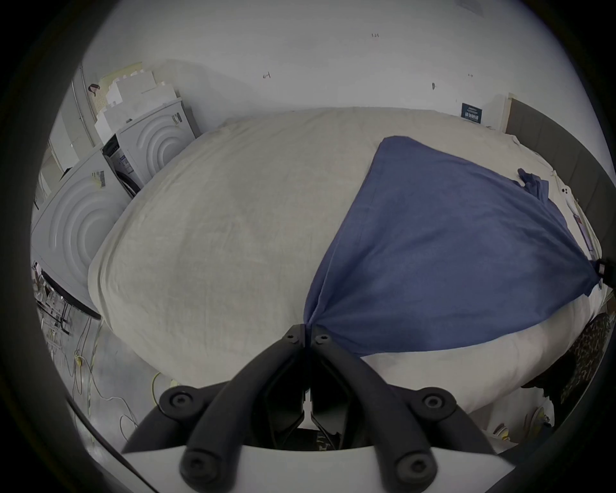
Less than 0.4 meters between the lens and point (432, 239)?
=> yes
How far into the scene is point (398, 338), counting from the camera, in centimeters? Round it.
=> approx. 15 centimeters
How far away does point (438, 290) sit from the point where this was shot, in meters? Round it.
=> approx. 0.16 meters
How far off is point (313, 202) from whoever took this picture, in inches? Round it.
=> approx. 11 inches
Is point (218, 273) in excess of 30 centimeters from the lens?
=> no
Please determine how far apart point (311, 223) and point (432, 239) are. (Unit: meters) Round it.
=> approx. 0.16 meters
